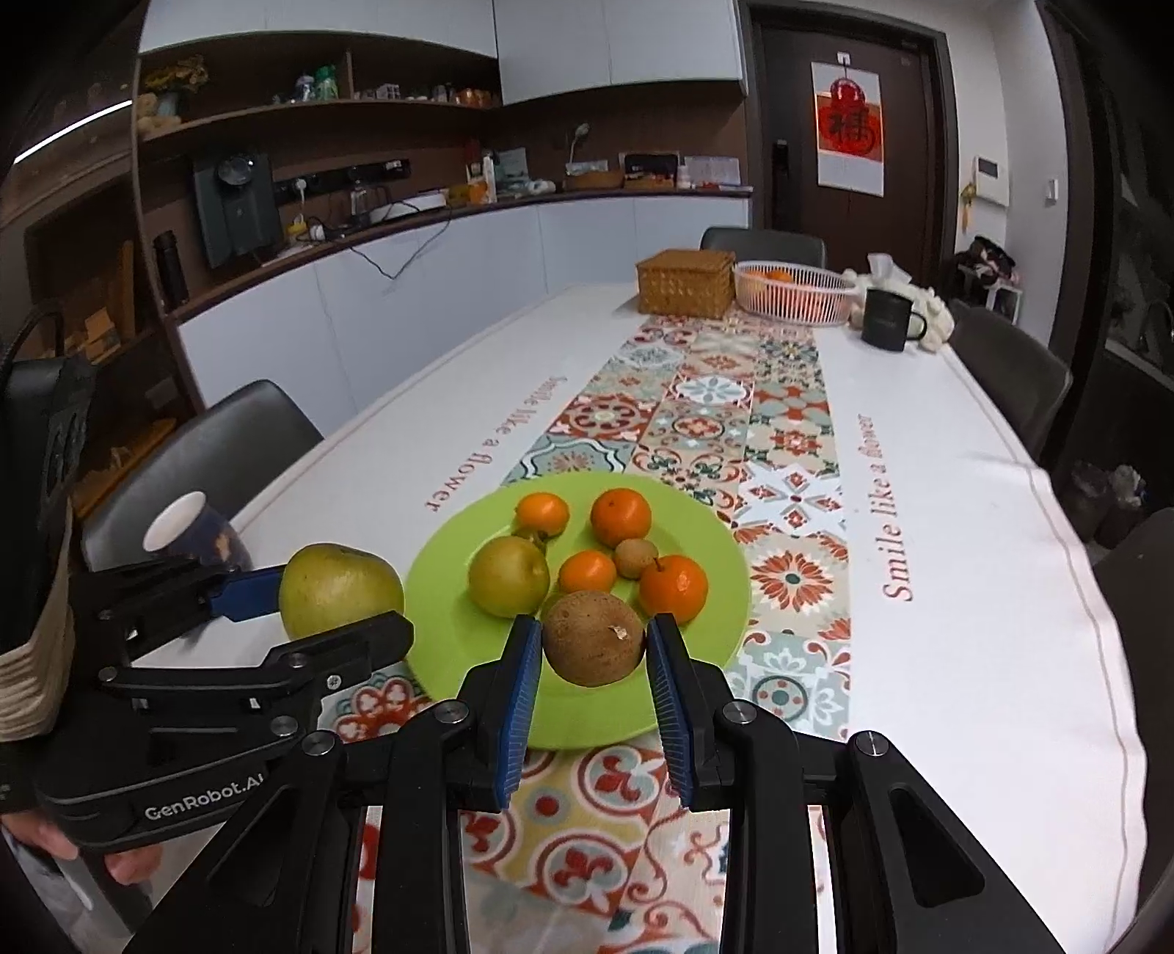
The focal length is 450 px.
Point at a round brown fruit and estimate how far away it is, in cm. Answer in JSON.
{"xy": [593, 637], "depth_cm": 11.3}
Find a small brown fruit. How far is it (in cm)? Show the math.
Location: (634, 557)
Edge pixels: (618, 572), (649, 540)
Size in pixels = sqrt((649 - 618)**2 + (572 - 540)**2) = 45 px
Physical size ~ 2.8 cm
Depth = focal length * physical size / size in pixels = 450 * 2.8 / 45 = 28.0 cm
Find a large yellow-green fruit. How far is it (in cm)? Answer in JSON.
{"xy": [338, 587], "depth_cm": 13.1}
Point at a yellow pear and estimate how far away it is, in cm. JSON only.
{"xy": [507, 575], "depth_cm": 24.7}
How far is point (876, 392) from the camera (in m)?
0.490
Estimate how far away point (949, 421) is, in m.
0.432
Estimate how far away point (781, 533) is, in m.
0.315
